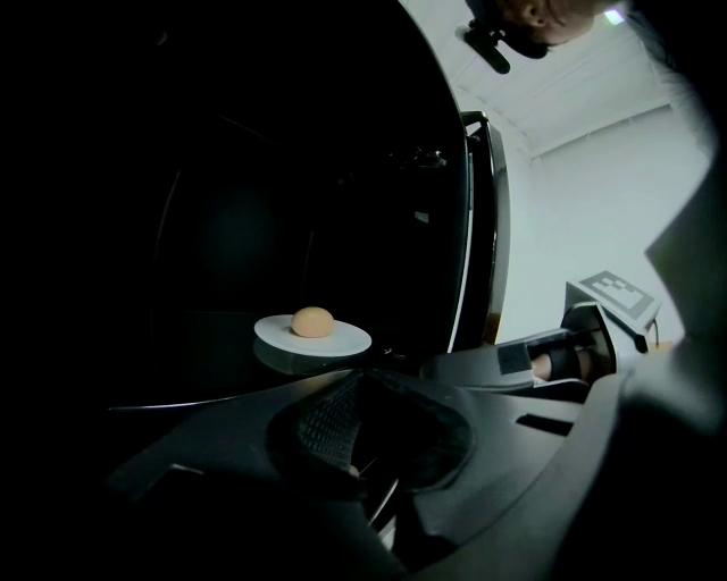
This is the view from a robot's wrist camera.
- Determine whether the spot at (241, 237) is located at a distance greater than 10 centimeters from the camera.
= yes
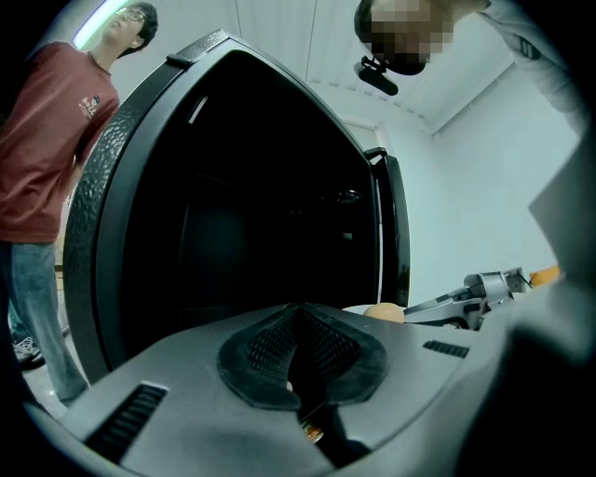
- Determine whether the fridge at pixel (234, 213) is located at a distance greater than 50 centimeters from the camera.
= no
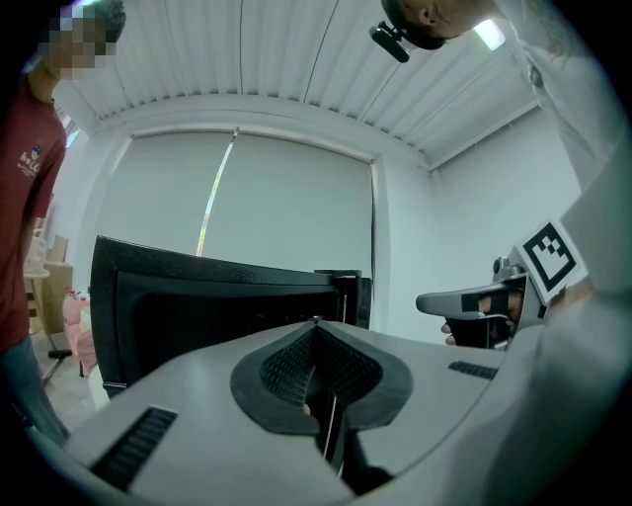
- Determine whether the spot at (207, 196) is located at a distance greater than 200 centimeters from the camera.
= no
